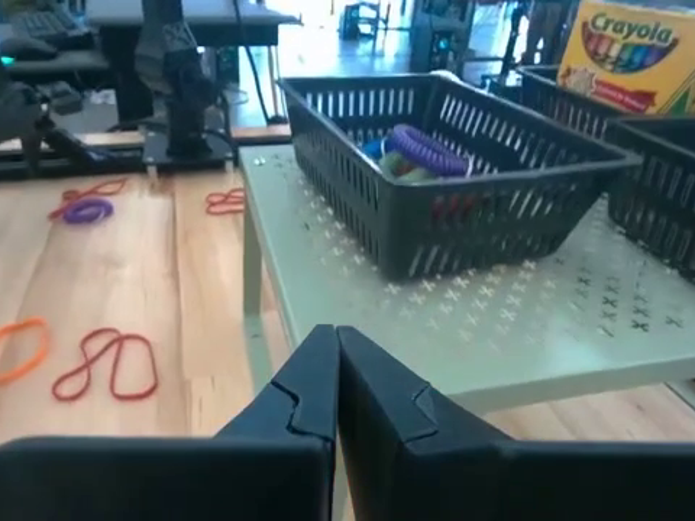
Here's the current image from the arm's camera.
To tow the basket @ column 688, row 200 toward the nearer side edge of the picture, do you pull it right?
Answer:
yes
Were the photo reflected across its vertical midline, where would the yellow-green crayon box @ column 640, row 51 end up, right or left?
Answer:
left
